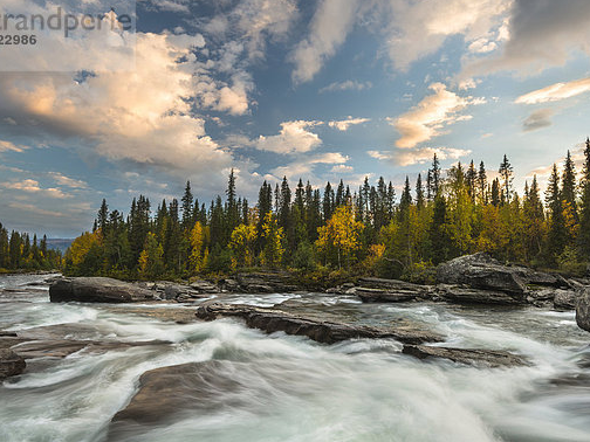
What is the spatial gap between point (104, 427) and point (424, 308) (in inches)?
735

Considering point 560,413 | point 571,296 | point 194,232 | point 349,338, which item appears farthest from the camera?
point 194,232

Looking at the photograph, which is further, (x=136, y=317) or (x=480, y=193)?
(x=480, y=193)

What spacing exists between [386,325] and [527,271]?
2160cm

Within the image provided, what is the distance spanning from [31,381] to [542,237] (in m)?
60.3

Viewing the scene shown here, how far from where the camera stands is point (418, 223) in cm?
4514

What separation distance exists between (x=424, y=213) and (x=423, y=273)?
19233 mm

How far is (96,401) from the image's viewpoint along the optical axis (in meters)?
5.20

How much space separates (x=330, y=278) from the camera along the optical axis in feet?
111

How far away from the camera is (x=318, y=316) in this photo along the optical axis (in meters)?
15.8

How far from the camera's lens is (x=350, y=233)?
39439 millimetres

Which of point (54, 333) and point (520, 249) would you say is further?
point (520, 249)

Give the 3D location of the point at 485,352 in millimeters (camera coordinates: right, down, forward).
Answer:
(5064, 3501, 7589)

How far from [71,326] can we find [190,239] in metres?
54.1

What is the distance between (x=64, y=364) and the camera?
7.09 meters

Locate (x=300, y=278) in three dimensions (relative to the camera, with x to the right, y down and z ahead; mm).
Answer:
(726, 6876, 34938)

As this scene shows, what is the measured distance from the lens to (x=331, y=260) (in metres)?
43.7

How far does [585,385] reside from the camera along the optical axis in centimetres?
596

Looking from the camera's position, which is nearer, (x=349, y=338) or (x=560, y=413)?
(x=560, y=413)

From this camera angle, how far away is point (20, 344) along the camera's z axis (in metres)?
8.41

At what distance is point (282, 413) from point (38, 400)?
166 inches

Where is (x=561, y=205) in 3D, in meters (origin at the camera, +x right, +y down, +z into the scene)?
(43.26, -2.52, 45.54)

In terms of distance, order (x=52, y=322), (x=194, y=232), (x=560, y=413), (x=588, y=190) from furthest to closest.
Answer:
(x=194, y=232), (x=588, y=190), (x=52, y=322), (x=560, y=413)
